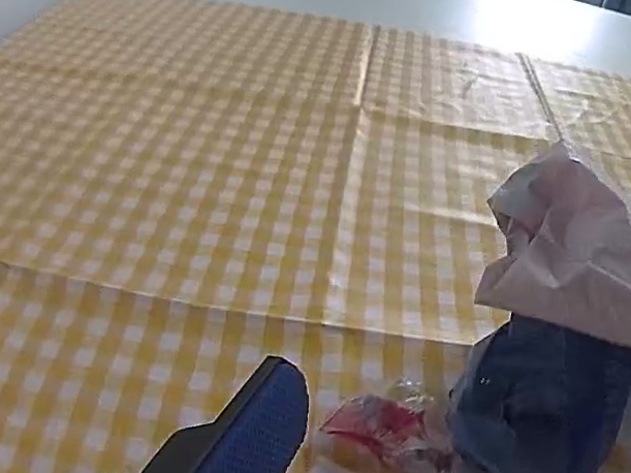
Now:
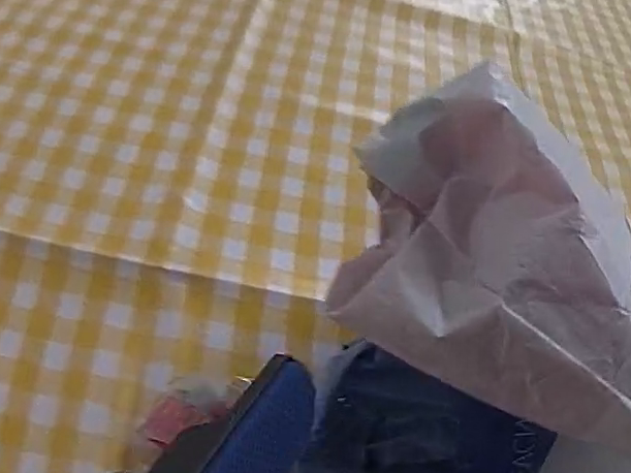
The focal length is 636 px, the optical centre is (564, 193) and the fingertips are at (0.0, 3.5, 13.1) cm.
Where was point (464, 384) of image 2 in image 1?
[571, 321]
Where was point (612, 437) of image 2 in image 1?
out of view
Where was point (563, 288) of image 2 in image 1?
[623, 251]
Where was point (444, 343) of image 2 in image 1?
[558, 292]
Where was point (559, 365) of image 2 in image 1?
[625, 294]
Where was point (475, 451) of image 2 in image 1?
[579, 395]
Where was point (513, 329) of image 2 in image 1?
[597, 277]
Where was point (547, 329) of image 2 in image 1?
[616, 274]
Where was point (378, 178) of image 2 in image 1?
[504, 212]
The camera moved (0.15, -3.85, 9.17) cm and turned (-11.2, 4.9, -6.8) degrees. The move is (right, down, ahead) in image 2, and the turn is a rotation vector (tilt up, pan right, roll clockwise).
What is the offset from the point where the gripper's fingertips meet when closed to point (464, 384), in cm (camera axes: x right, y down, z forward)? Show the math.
Same point in image 1: (571, 321)
Lens distortion: small
With the camera's turn undone = (571, 321) rotated by (11.2, -4.9, 6.8) degrees = (509, 192)
Parallax in y = 192 - 384 = -192 px
Pixels from centre = 192 - 193 = -1 px
Depth = (focal length · move down - pixels from centre · move ahead) / parallax = (636 · (-3.85) - (-1) · 9.17) / (-192) = (-2448.6 - (-9.17)) / (-192) = -2439.43 / (-192) = 12.7 cm
Right of the camera ≈ -2.1 cm
Down from the camera ≈ 4.0 cm
From the fingertips = (right, down, depth) - fingertips = (-2.1, 4.0, 12.7) - (0.0, 3.5, 13.1) = (-2.1, 0.5, -0.4) cm
Would closing now pinch that exact spot? maybe
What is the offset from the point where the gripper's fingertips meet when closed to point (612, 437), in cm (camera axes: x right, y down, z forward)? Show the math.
Same point in image 1: out of view, so can't triangulate
Depth ≈ 11.6 cm
Right of the camera ≈ 0.9 cm
Down from the camera ≈ 4.7 cm
From the fingertips = (right, down, depth) - fingertips = (0.9, 4.7, 11.6) - (0.0, 3.5, 13.1) = (0.9, 1.2, -1.5) cm
Would closing now pinch that exact spot? yes
